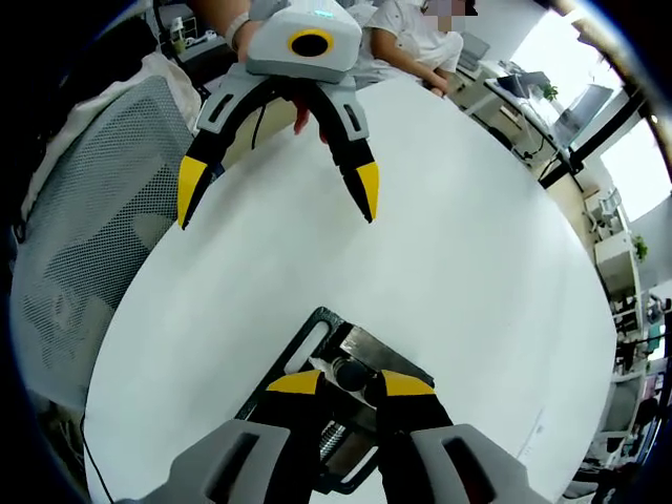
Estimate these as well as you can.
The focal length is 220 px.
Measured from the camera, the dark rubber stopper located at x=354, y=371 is 0.122 m away.
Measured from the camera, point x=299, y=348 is 0.182 m away.
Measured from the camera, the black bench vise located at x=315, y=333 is 0.188 m away.
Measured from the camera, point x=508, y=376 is 0.209 m away.
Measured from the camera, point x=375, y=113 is 0.294 m away.
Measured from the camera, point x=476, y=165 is 0.307 m away.
